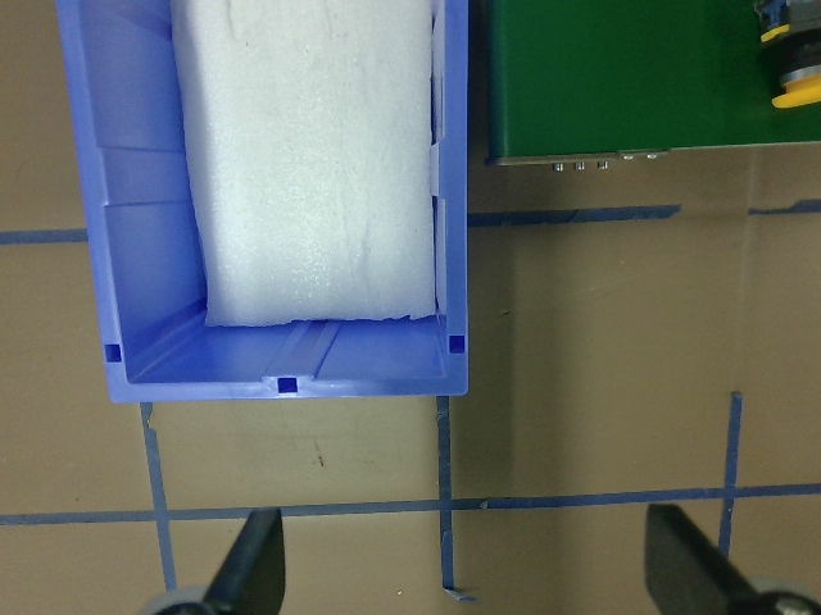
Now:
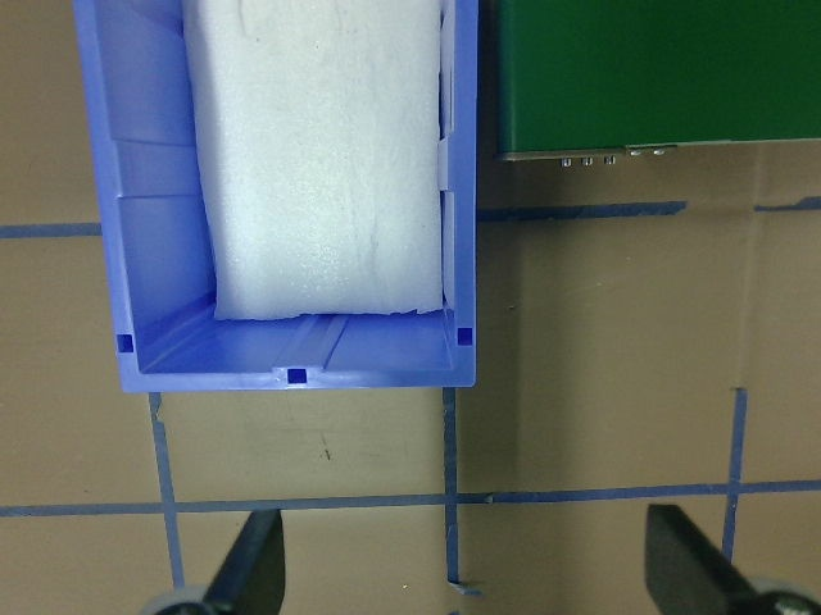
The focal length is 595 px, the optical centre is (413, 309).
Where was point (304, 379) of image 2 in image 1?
[295, 388]
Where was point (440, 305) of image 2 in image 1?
[433, 311]
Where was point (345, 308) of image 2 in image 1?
[337, 314]
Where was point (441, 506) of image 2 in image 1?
[436, 512]
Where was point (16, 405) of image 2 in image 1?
[5, 413]
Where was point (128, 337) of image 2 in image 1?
[116, 347]
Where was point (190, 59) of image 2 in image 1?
[179, 64]
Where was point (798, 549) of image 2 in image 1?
[794, 552]
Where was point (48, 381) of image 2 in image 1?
[37, 388]
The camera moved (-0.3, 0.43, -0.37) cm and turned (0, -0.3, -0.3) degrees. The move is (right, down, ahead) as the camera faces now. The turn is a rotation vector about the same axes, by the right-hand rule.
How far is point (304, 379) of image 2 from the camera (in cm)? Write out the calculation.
Match in image 1: (295, 388)
Lens distortion: small
With the camera's turn undone = (295, 388) rotated by (0, 0.3, 0.3) degrees = (298, 387)
Disparity in y = 387 - 379 = 8 px, too small to triangulate
Estimated depth ≈ 34.0 cm
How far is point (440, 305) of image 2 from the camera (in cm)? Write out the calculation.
Match in image 1: (433, 311)
Lens distortion: small
With the camera's turn undone = (433, 311) rotated by (0, 0.3, 0.3) degrees = (436, 311)
Disparity in y = 311 - 305 = 6 px, too small to triangulate
Estimated depth ≈ 43.7 cm
